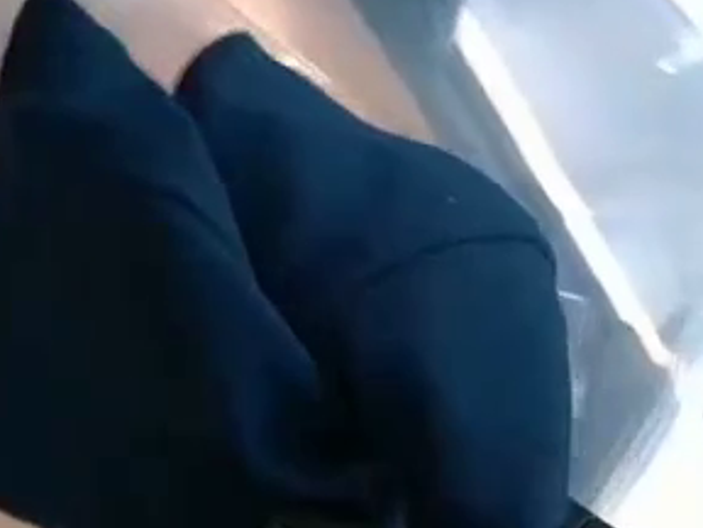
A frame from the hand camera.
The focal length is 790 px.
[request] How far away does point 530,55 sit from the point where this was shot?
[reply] 34.9 cm.
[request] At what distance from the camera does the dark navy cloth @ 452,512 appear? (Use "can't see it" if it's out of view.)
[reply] 8.0 cm.
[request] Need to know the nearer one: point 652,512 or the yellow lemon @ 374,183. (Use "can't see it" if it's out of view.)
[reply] can't see it
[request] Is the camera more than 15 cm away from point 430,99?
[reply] Yes.
